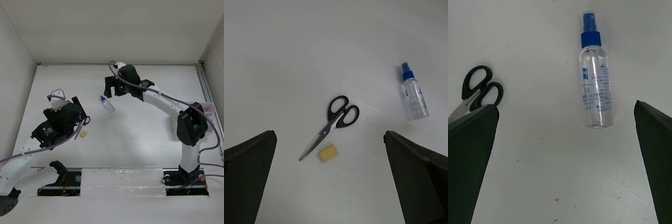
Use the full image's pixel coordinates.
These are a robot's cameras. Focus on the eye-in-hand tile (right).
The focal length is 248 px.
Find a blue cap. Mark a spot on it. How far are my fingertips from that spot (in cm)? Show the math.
Where the fingertips would meet: at (565, 108), depth ≈ 14.9 cm
Blue cap: at (591, 39), depth ≈ 27.5 cm
Ahead = object depth - fingertip depth = 27.5 - 14.9 = 12.6 cm
Right of the fingertips ≈ 2.4 cm
Down from the fingertips ≈ -5.9 cm
Distance = √(ahead² + right² + down²) = √(12.6² + 2.4² + (-5.9)²) = 14.1 cm
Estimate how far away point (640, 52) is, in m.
0.279
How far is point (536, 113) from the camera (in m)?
0.320
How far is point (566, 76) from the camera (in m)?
0.307
